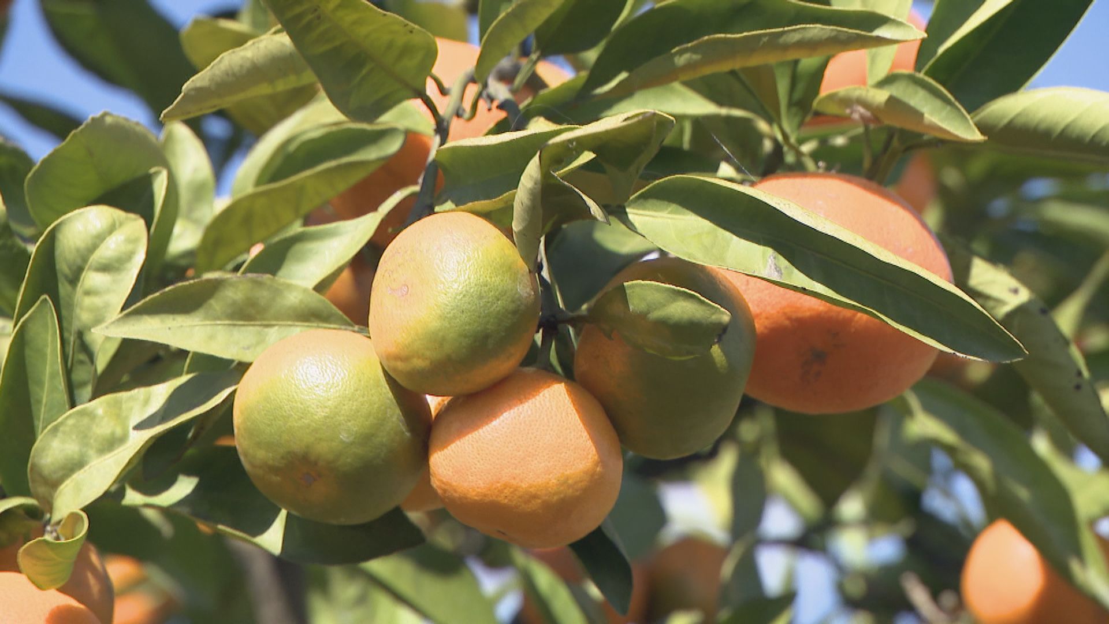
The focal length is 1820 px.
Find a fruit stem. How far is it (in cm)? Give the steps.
Location: (436, 143)
Opposite edges: (410, 225), (462, 72)
Size in pixels = sqrt((462 - 410)^2 + (225 - 72)^2) = 162 px
Actual size ≈ 4.3 cm
Depth = focal length * actual size / size in pixels = 1820 * 4.3 / 162 = 48.3 cm
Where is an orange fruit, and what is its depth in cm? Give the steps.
Location: (421, 144)
Opposite edges: (350, 218), (539, 62)
Size in pixels = sqrt((539 - 350)^2 + (218 - 62)^2) = 245 px
Actual size ≈ 7.6 cm
Depth = focal length * actual size / size in pixels = 1820 * 7.6 / 245 = 56.5 cm
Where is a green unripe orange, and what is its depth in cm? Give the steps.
Location: (330, 427)
Opposite edges: (259, 359), (402, 498)
Size in pixels = sqrt((402 - 259)^2 + (498 - 359)^2) = 199 px
Actual size ≈ 4.9 cm
Depth = focal length * actual size / size in pixels = 1820 * 4.9 / 199 = 44.8 cm
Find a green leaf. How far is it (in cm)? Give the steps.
Location: (813, 262)
Opposite edges: (640, 192), (1023, 349)
Size in pixels = sqrt((1023 - 640)^2 + (349 - 192)^2) = 414 px
Actual size ≈ 10.1 cm
Depth = focal length * actual size / size in pixels = 1820 * 10.1 / 414 = 44.4 cm
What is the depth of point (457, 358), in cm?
43.1
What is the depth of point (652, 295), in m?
0.431
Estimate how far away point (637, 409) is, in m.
0.455
